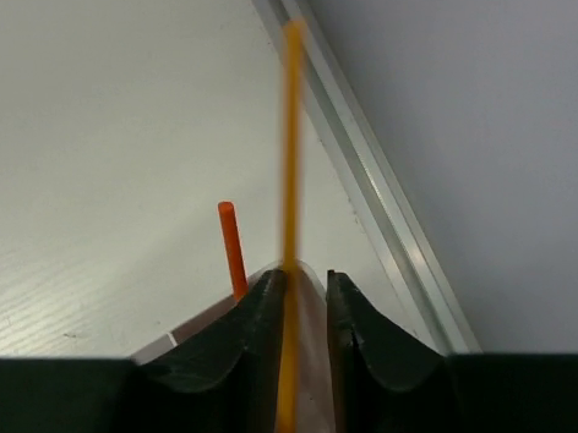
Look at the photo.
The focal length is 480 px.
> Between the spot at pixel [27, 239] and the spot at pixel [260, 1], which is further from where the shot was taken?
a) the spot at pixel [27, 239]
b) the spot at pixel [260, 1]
b)
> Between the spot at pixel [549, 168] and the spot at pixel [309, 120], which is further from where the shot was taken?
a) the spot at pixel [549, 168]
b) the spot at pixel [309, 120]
b)
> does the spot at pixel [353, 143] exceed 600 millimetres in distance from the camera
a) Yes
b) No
b)
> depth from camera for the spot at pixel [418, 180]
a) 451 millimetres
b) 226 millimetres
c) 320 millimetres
c)
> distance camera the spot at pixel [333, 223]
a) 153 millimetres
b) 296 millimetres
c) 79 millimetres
b)
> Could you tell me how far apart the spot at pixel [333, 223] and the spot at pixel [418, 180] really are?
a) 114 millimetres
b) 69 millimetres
b)
